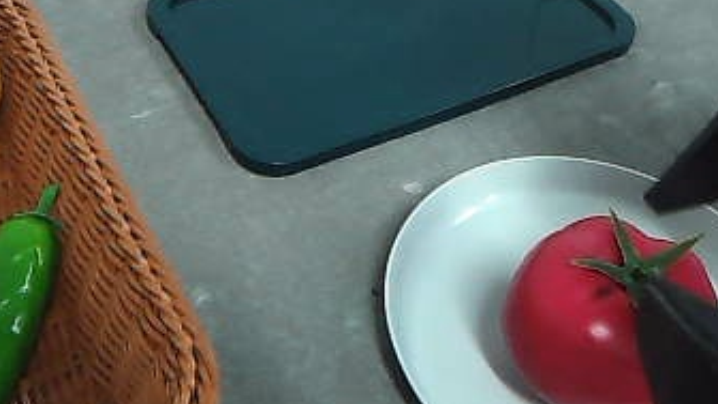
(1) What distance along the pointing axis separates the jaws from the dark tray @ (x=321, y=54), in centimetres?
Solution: Estimated 42.6 centimetres.
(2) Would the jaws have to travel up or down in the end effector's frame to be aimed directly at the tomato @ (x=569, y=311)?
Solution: For pointing at the tomato @ (x=569, y=311), the required vertical shift in the gripper's frame is down.
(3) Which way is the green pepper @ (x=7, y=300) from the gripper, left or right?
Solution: The green pepper @ (x=7, y=300)? left.
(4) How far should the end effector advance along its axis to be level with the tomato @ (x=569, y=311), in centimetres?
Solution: Still 21.1 centimetres.
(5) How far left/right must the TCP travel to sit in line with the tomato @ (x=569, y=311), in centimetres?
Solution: 10.8 centimetres to the right, approximately.
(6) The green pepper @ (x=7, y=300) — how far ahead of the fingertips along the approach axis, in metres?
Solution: Approximately 0.225 metres.
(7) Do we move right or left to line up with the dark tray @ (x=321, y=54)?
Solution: I'm going with right.
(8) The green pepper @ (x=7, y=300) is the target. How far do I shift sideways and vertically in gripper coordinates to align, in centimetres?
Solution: Go 11.0 centimetres to the left and 14.6 centimetres down.
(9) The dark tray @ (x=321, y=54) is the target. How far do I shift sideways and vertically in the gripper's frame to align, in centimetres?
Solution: The sideways and vertical offset from the gripper's axis to the dark tray @ (x=321, y=54) is 2.1 centimetres to the right and 11.2 centimetres down.
